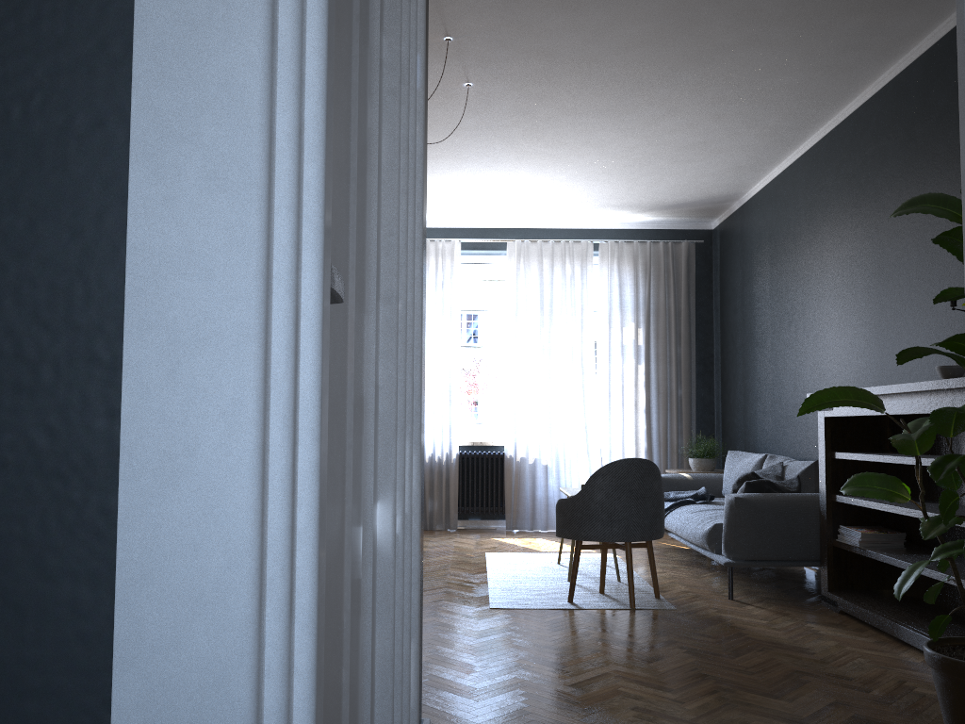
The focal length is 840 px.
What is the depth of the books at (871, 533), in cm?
434.1
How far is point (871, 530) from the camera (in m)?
4.337
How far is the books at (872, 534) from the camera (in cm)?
434.1
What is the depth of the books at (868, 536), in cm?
434.3
